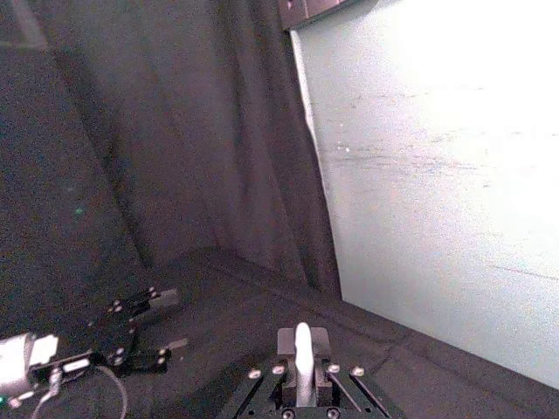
[INFO] pixel (97, 154) vs pixel (301, 77) closest: Pixel (97, 154)
[INFO] measured depth of pixel (487, 59): 54.7 centimeters
[INFO] pixel (162, 202)/pixel (15, 124) farther from lens: Pixel (162, 202)
[INFO] estimated depth of pixel (125, 86): 73.8 centimeters
[INFO] distance camera to pixel (324, 99): 83.1 centimeters
